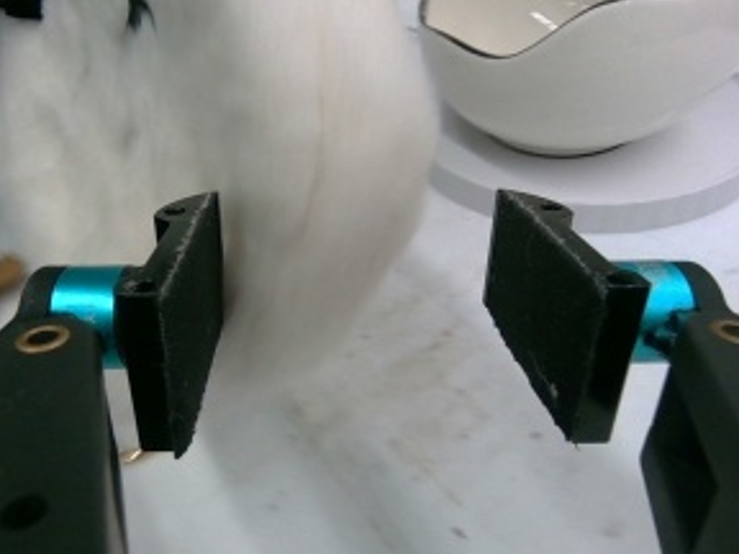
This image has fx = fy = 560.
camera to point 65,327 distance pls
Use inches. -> About 2.9 inches
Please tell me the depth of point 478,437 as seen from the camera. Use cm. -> About 17.9 centimeters
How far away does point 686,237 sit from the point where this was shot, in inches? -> About 9.2 inches
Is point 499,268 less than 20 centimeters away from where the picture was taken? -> Yes
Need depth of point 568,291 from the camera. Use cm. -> About 8.8 centimeters
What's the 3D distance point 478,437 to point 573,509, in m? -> About 0.032 meters
